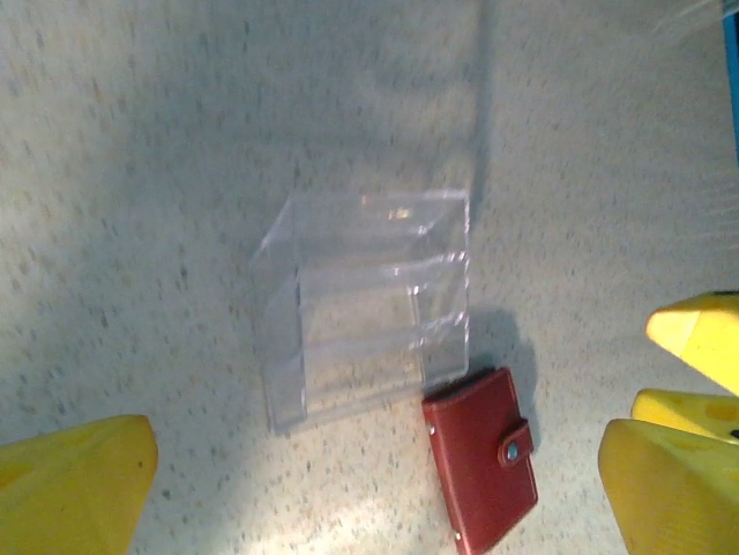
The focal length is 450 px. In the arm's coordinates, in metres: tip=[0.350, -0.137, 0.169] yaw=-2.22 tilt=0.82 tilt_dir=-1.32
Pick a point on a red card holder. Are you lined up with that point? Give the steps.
Red card holder: pixel (478, 430)
Where the gripper would land if lowered vertically: (204, 380)
Error right in the image ≈ 0.170 m
Error up in the image ≈ -0.039 m
Image right, in the arm's axes = (cos(yaw), sin(yaw)) = (cos(-2.22), sin(-2.22)) = (-0.605, -0.797)
Image up, in the arm's axes = (-sin(yaw), cos(yaw)) = (0.797, -0.605)
Move = error right × image right + error up × image up = 0.170 × (-0.605, -0.797) + (-0.039) × (0.797, -0.605) = (-0.134, -0.112) m
New position = tip + move = (0.350, -0.137) + (-0.134, -0.112) = (0.216, -0.249) m
Length of the move = √((-0.134)² + (-0.112)²) = 0.175 m
Lined up (within 0.02 m)? 0.175 ≥ 0.02, so no
